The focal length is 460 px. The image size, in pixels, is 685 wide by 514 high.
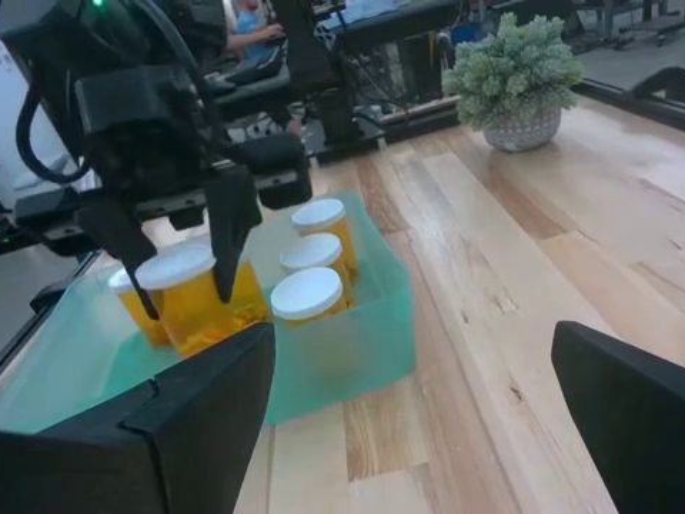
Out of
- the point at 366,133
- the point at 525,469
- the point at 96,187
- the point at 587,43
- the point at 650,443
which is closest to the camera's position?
the point at 650,443

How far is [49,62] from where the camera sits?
0.271 metres

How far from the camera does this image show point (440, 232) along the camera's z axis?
439 millimetres

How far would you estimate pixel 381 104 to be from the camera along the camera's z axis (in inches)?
31.54

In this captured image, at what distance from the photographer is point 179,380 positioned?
0.248 ft

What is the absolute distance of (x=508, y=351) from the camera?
285 millimetres

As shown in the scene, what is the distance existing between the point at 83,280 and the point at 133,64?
19.1cm

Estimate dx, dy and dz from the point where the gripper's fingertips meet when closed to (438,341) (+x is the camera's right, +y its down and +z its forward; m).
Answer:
(0.048, 0.039, 0.203)

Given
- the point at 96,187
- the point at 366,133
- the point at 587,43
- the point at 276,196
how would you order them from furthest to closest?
the point at 587,43, the point at 366,133, the point at 276,196, the point at 96,187

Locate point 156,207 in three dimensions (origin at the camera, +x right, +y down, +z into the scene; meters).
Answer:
(-0.121, -0.032, 0.311)

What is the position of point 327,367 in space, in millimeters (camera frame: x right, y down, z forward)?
(-8, 64, 269)

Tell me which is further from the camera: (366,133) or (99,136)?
(366,133)

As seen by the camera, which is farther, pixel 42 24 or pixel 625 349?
pixel 42 24

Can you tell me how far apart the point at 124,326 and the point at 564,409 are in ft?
1.168

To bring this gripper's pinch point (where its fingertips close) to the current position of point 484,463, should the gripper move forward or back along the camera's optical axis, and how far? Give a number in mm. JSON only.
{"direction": "forward", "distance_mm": 120}

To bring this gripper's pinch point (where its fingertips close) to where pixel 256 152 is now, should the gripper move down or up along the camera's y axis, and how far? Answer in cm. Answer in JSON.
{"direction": "up", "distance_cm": 8.8}

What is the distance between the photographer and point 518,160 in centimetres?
53.2

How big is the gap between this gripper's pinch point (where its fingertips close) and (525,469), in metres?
0.156

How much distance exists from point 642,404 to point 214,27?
1.263 feet

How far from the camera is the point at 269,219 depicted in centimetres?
39.9

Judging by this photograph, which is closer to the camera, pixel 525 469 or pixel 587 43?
pixel 525 469

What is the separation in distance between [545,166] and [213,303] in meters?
0.388

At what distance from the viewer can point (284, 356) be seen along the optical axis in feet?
0.839

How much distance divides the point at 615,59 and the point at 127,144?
4.526m

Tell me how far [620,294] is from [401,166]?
36.6 cm

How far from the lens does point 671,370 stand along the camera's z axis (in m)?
0.074

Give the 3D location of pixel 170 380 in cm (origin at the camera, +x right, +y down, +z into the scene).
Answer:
(-2.7, 2.0, 7.6)
